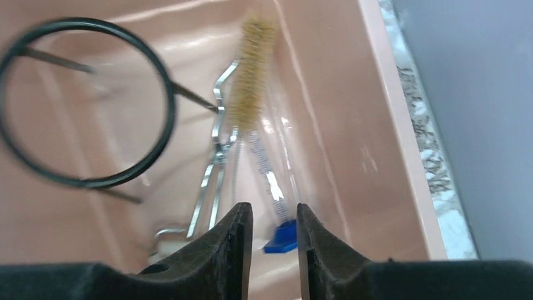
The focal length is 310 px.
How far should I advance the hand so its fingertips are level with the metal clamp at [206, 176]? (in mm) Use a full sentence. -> The axial distance from the jaws to the metal clamp at [206, 176] is 91 millimeters.
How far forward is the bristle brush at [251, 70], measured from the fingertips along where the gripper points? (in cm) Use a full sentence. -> To be level with the bristle brush at [251, 70], the gripper must still advance 13.1 centimeters.
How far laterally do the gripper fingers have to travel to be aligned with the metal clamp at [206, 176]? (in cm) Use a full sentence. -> Laterally, the metal clamp at [206, 176] lies away from the gripper tips by 6.5 centimeters left.
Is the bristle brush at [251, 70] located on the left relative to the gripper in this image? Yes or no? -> Yes
